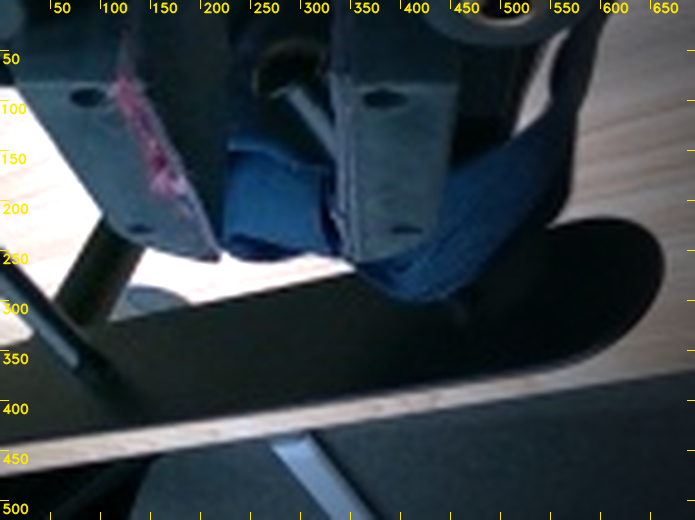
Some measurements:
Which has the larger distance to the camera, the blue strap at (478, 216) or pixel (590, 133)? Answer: pixel (590, 133)
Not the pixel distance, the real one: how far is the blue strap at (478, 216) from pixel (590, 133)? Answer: approximately 245 millimetres
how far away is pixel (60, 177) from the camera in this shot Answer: approximately 411 millimetres
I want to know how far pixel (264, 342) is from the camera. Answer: approximately 147 millimetres
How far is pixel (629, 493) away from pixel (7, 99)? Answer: approximately 1289 millimetres
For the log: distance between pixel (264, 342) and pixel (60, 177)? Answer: approximately 286 millimetres
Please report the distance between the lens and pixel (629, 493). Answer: approximately 1497 millimetres
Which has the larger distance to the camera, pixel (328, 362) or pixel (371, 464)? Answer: pixel (371, 464)
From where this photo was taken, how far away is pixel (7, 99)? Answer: approximately 388 millimetres
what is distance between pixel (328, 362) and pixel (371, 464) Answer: approximately 1484 millimetres
